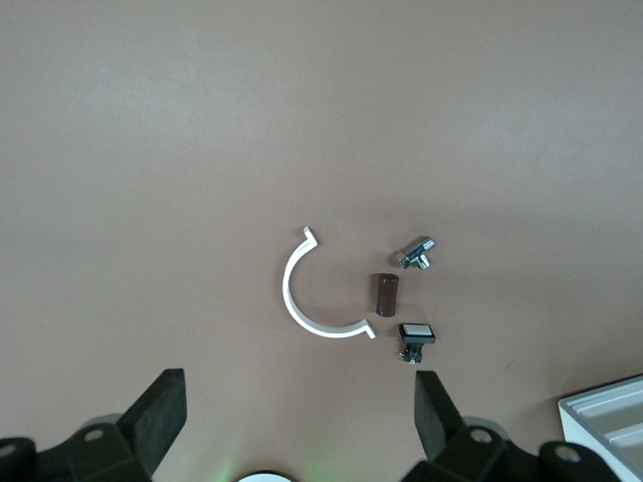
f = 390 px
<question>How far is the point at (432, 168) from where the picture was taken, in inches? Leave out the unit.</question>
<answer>22.2</answer>
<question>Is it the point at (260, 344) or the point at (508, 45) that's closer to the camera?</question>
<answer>point at (508, 45)</answer>
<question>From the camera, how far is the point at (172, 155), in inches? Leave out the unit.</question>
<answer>21.5</answer>
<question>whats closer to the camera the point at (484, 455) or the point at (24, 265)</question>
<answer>point at (484, 455)</answer>
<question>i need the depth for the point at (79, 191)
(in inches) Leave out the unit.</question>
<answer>21.7</answer>
